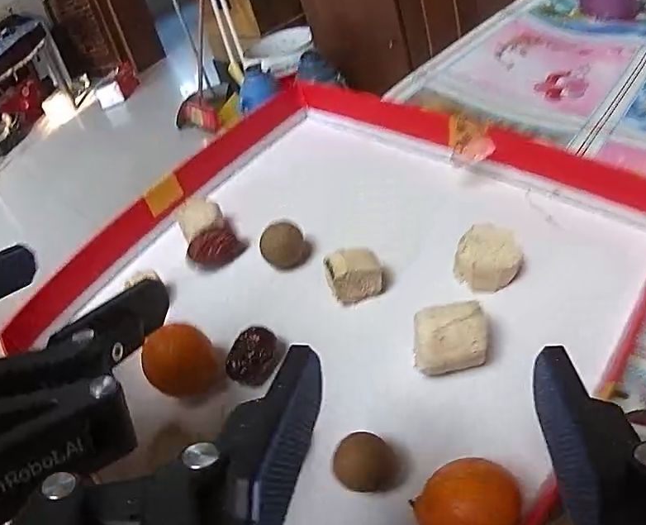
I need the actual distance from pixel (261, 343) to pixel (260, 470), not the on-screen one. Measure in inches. 5.1 in
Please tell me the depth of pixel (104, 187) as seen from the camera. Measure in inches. 84.8 in
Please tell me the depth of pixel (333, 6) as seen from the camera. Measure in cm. 151.2 cm
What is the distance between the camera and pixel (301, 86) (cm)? 33.9 cm
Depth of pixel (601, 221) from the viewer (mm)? 224 mm
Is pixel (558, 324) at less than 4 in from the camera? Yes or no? No
